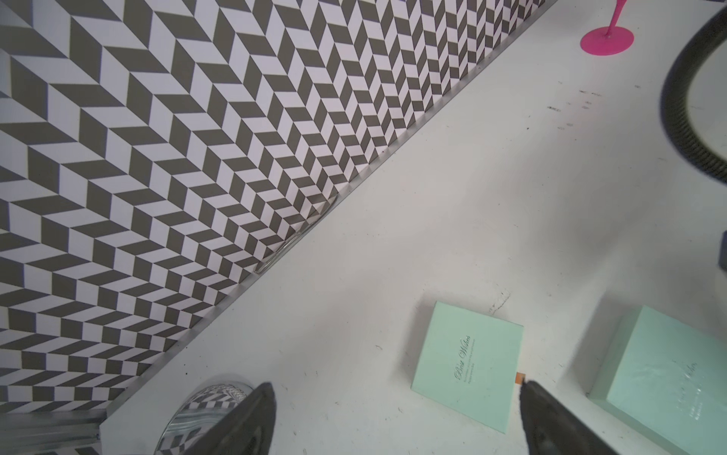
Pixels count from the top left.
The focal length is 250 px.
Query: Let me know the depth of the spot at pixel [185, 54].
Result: 24.7 cm, roughly.
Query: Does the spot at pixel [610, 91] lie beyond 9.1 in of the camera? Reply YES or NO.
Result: YES.
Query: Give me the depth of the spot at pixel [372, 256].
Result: I'd estimate 37.0 cm.
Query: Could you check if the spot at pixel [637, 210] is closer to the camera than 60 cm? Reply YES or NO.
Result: YES.
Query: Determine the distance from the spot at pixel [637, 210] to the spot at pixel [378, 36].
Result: It's about 38.9 cm.
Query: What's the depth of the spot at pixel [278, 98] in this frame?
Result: Looks like 32.2 cm.
